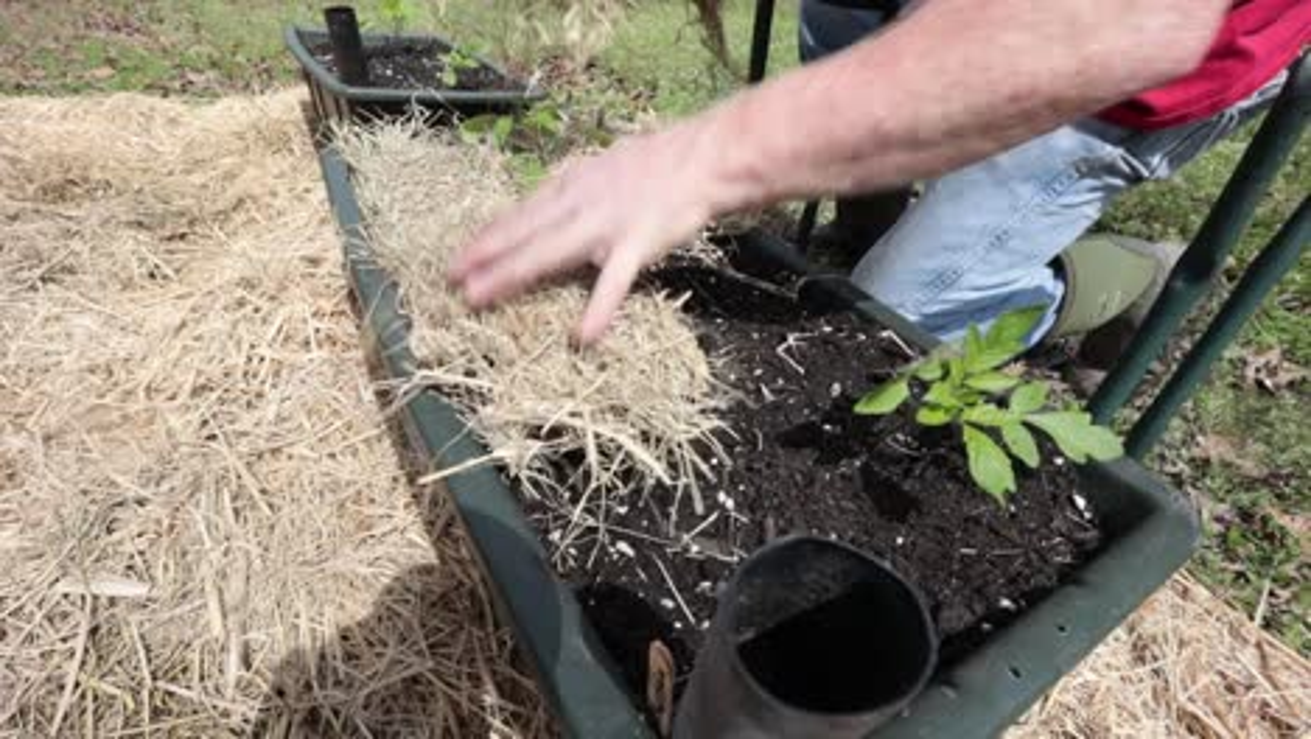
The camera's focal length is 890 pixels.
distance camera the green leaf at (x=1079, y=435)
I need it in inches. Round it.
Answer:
Approximately 22 inches.
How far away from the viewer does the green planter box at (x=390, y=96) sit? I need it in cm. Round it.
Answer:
111 centimetres.
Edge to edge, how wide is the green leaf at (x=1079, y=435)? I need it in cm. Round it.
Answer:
3 centimetres, roughly.
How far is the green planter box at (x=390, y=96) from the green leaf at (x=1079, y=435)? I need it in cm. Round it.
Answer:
Just about 90 centimetres.
